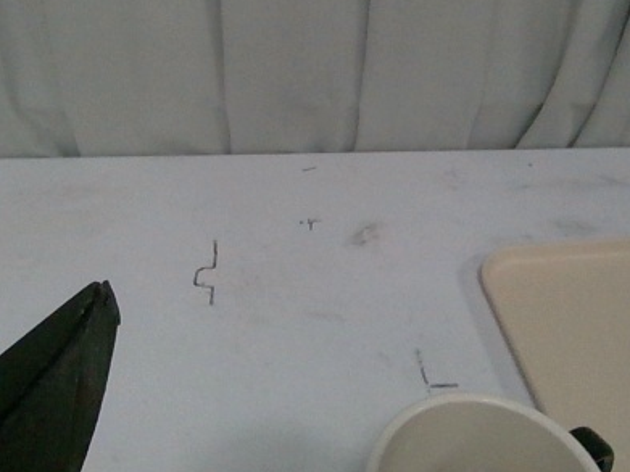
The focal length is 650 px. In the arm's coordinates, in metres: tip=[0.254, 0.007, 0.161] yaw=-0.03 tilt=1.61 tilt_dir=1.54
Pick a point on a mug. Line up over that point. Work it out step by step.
Mug: at (487, 464)
Where the gripper would land: below the picture
Gap right in the picture: about 0.081 m
Gap up in the picture: about 0.116 m
Picture right, in the arm's axes = (cos(yaw), sin(yaw)) = (cos(-0.03), sin(-0.03)) = (1.000, -0.030)
Picture up, in the arm's axes = (-sin(yaw), cos(yaw)) = (0.030, 1.000)
Move = gap right * picture right + gap up * picture up = 0.081 * (1.000, -0.030) + 0.116 * (0.030, 1.000) = (0.084, 0.114) m
Target = tip + move = (0.254, 0.007) + (0.084, 0.114) = (0.338, 0.121) m
Distance to move = sqrt(0.084^2 + 0.114^2) = 0.142 m
Lined up before the move (within 0.02 m)? 0.142 >= 0.02, so no
